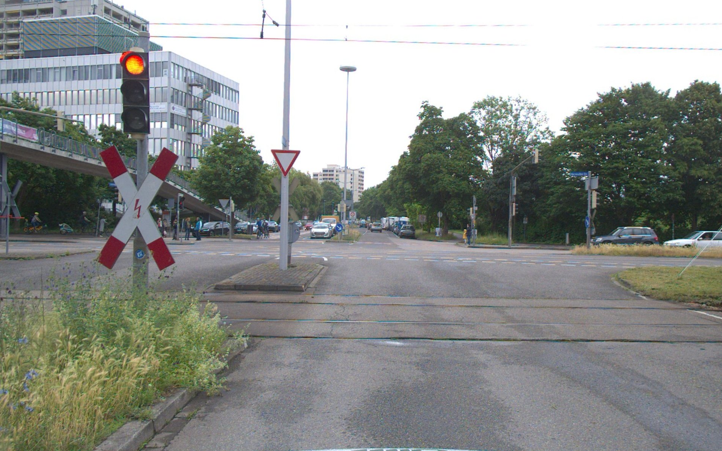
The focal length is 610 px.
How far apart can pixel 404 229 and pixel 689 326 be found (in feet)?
205

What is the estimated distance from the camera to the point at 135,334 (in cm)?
535

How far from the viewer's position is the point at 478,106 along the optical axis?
67594 millimetres

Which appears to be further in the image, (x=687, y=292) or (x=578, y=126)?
(x=578, y=126)

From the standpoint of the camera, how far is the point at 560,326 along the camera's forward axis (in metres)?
9.43

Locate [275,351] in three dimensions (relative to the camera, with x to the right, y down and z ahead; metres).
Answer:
(-1.00, 1.41, 7.23)

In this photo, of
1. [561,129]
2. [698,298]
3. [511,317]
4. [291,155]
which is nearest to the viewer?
[511,317]

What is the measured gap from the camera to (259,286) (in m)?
13.6

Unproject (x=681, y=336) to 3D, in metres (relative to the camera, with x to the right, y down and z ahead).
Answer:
(4.63, 1.53, 8.81)

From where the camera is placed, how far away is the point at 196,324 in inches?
275

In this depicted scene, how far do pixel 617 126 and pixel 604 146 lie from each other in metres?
2.00

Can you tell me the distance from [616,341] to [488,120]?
59457 mm

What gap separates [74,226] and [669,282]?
5883 cm

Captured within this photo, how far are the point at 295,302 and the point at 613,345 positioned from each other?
5.84 metres

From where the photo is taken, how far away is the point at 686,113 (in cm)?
5279

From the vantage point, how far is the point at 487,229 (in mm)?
71077

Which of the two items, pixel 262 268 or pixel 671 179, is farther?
pixel 671 179

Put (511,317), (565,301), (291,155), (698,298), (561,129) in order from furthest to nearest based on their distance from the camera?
(561,129)
(291,155)
(698,298)
(565,301)
(511,317)

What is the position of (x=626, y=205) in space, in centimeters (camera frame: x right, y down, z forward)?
(2290, -161, 5261)

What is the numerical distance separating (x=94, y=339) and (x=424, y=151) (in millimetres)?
61871

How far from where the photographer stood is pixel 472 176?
215 ft

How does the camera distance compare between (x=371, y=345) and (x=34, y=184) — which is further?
(x=34, y=184)

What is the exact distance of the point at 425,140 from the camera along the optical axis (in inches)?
2638
